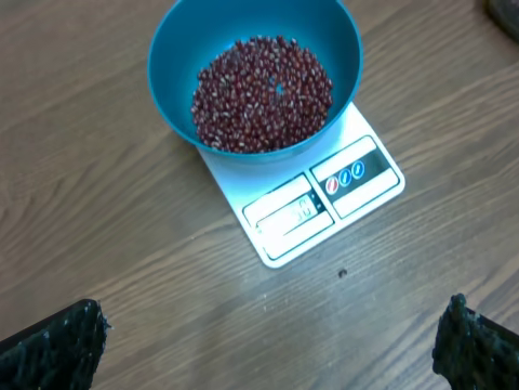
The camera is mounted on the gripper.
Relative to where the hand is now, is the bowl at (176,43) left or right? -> left
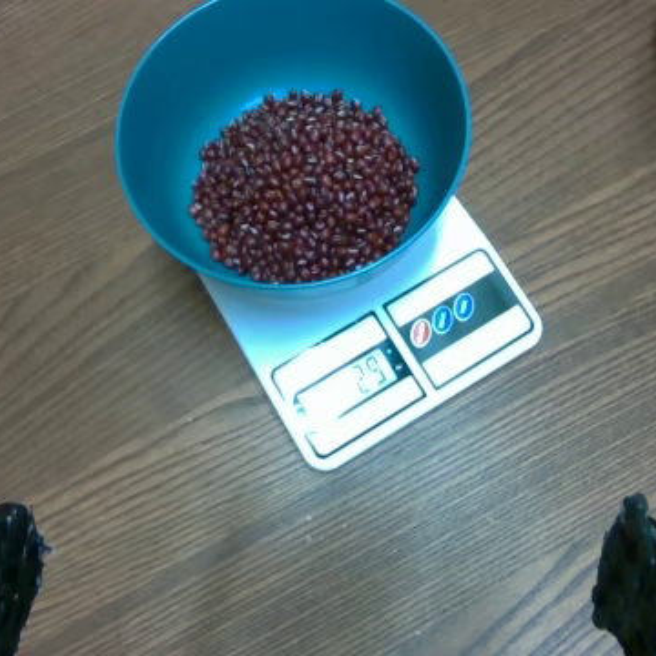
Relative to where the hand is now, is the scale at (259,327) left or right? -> left
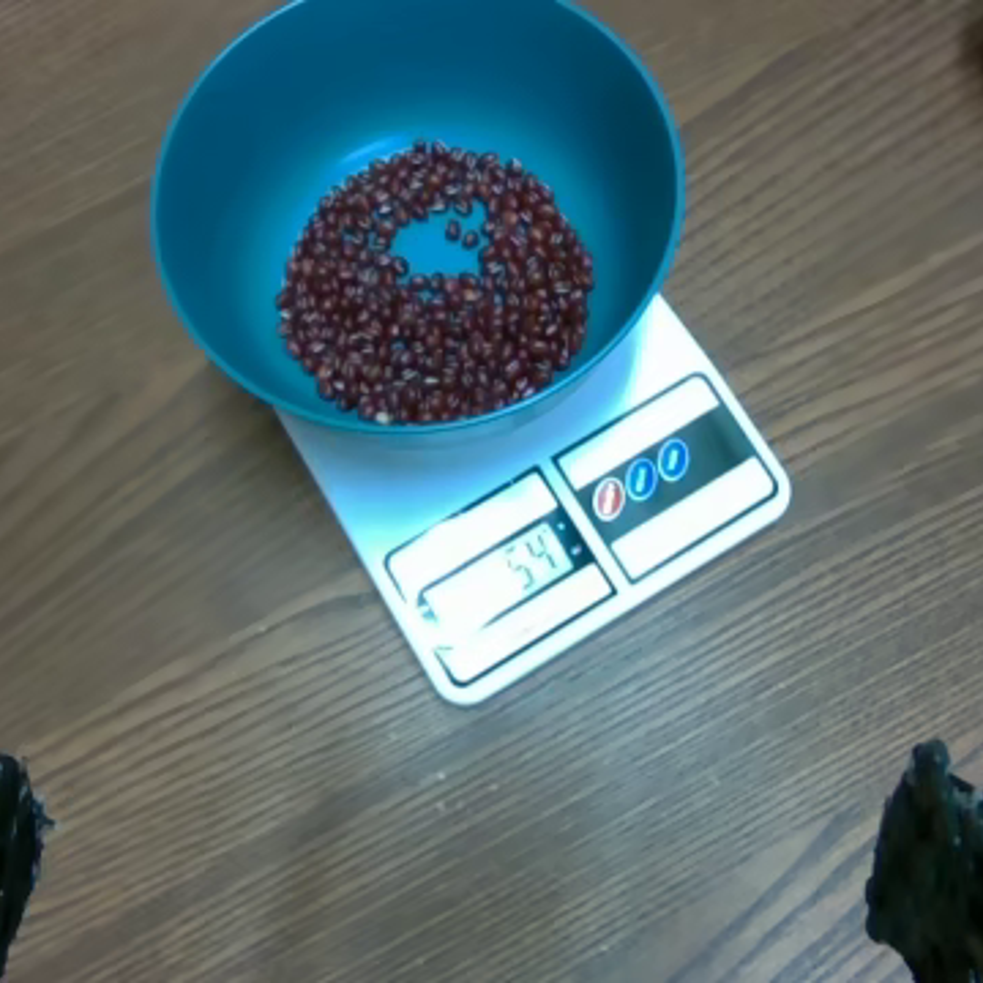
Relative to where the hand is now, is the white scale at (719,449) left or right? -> right
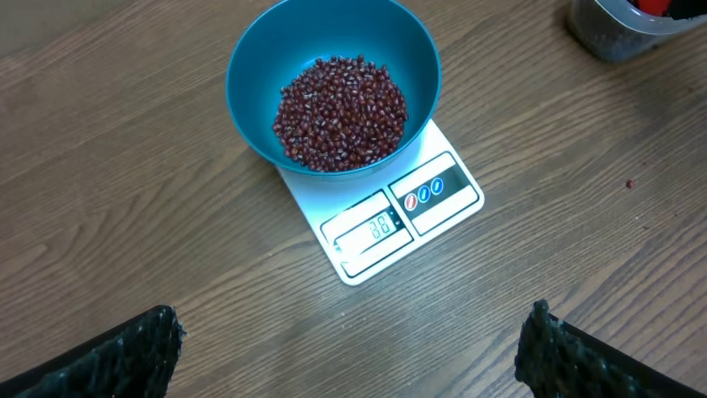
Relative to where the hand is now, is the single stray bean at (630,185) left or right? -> right
